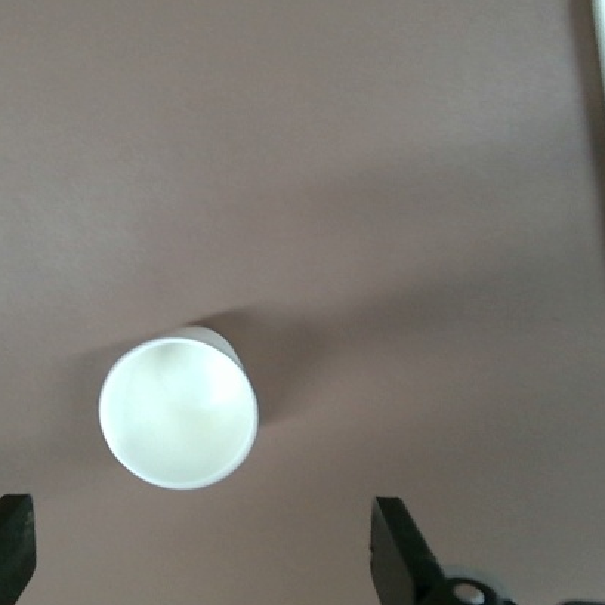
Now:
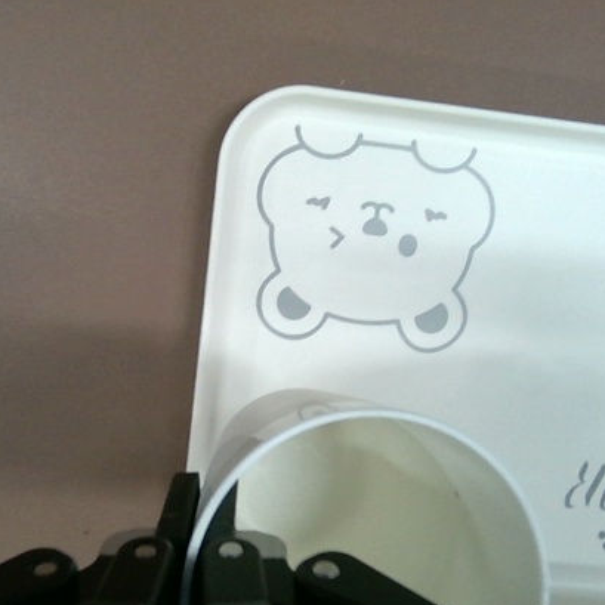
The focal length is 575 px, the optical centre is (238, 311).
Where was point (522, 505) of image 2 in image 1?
out of view
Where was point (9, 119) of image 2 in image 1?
[427, 39]
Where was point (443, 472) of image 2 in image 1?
out of view
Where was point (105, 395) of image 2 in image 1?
[545, 212]
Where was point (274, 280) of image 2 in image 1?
out of view
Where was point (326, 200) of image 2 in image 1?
out of view
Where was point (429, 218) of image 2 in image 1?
out of view
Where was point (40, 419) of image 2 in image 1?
[504, 246]
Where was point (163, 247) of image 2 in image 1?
[558, 89]
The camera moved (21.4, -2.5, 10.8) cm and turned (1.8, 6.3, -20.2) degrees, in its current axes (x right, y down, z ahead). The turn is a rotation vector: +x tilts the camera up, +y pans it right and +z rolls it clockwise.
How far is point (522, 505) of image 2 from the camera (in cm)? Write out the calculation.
Match in image 1: out of view, so can't triangulate
Depth ≈ 13.7 cm
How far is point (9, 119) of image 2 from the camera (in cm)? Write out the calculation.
Match in image 1: (427, 39)
Lens distortion: small
With the camera's turn undone = (427, 39) rotated by (-1.8, -6.3, 20.2) degrees = (433, 137)
Shift in x = 433 − 9 = 424 px
Pixels from centre = 433 − 238 = 195 px
Depth = (focal length × move right − pixels from centre × move ahead) ÷ shift = (575 × 21.4 − 195 × 10.8) ÷ 424 = (12305 − 2106) ÷ 424 = 10199 ÷ 424 = 24.1 cm
